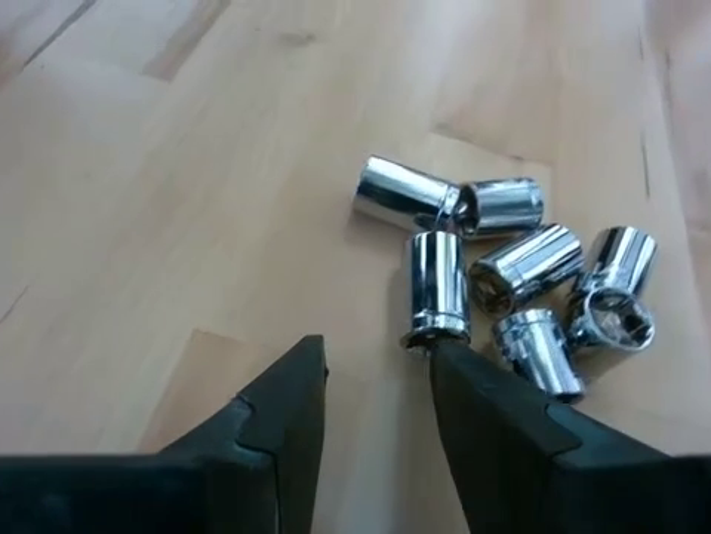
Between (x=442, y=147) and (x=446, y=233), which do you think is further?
(x=442, y=147)

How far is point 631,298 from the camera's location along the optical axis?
0.401 feet

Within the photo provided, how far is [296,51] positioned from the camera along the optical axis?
17.7cm

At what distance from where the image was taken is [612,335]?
0.383 ft

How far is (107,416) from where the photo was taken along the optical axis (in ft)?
0.327

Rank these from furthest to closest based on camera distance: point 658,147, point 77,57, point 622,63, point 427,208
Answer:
point 622,63, point 658,147, point 77,57, point 427,208

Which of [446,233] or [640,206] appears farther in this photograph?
[640,206]

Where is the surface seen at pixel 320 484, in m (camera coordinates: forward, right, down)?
(0.101, -0.007, 0.046)

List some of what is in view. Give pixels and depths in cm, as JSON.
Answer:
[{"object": "sockets", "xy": [511, 282], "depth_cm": 12.1}]

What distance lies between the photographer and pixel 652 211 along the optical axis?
164mm

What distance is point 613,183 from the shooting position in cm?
16.8

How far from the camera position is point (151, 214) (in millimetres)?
128

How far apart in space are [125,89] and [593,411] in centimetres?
16.6

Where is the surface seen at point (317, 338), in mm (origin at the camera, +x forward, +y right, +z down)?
(103, -8, 15)

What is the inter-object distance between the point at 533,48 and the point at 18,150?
195mm

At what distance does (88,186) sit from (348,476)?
0.103 m

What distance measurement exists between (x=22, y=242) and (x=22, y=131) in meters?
0.041

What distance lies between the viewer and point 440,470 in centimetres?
10.6
